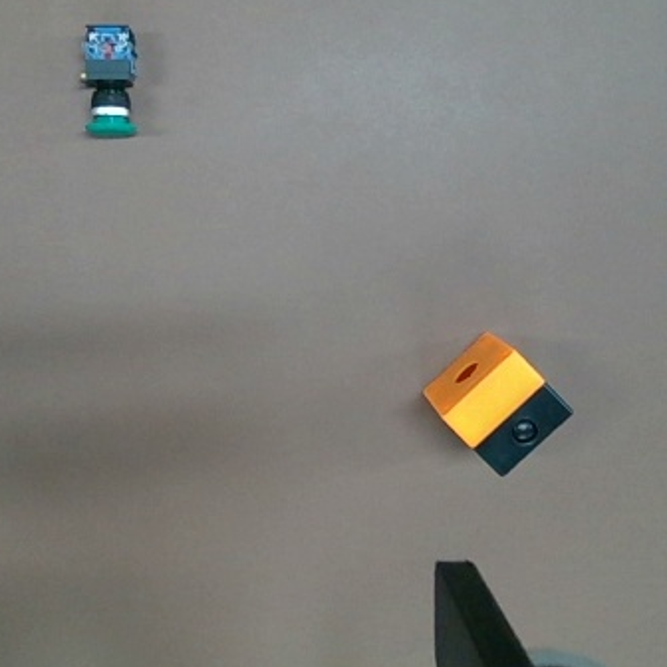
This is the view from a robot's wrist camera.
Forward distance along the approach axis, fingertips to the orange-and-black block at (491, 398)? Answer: ~381 millimeters
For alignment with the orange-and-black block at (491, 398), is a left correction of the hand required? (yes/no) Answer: no
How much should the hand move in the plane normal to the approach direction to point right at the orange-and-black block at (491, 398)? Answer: 180 millimeters to the right, then 57 millimeters down
